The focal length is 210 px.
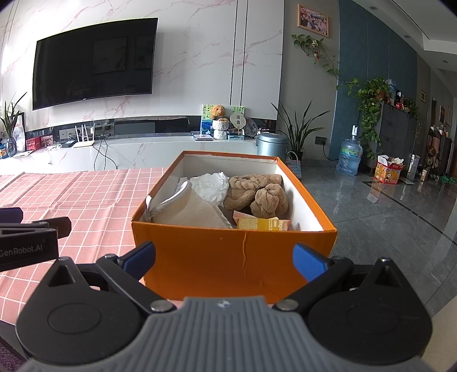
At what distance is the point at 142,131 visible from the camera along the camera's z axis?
175.3cm

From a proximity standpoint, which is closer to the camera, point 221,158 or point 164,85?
point 221,158

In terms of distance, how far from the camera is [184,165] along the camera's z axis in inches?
17.97

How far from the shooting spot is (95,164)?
4.923 feet

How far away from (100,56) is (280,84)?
1.691m

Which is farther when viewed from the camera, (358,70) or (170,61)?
(358,70)

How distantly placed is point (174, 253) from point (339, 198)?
1693mm

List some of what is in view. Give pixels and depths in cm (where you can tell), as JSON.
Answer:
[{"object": "orange box", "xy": [234, 254], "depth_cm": 21.0}, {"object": "white crumpled cloth", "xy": [211, 186], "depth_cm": 40.3}, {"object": "cream folded cloth", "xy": [192, 212], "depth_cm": 27.3}, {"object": "brown plush toy", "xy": [257, 195], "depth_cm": 36.6}, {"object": "yellow packet", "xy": [266, 225]}]

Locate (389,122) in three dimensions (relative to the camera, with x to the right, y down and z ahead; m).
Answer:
(2.053, -0.878, 1.972)

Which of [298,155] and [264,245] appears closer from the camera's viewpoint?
[264,245]

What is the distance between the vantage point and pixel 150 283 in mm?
228

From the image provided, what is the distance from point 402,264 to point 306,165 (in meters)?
1.608

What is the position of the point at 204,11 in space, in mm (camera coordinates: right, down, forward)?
(-180, -1627, 1402)

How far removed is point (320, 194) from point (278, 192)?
4.790 feet

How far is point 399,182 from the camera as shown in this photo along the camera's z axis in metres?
2.130

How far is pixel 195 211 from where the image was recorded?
10.96 inches

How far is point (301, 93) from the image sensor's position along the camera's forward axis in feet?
6.402

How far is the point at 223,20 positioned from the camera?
4.841ft
